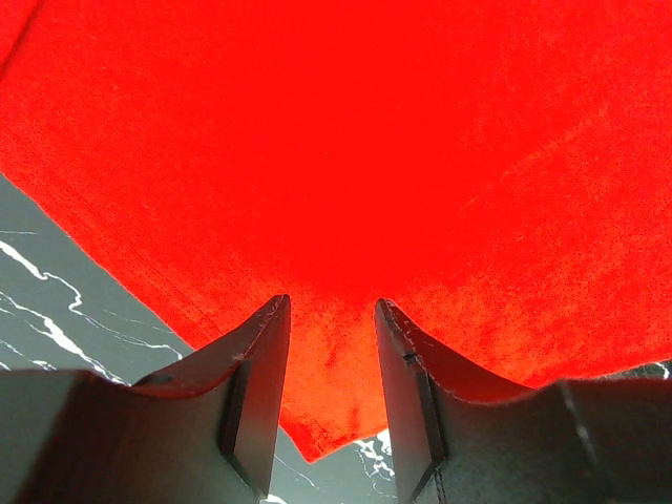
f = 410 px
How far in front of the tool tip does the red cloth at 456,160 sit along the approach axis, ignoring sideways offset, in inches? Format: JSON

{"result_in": 1.1}

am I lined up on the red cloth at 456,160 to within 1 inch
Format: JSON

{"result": false}

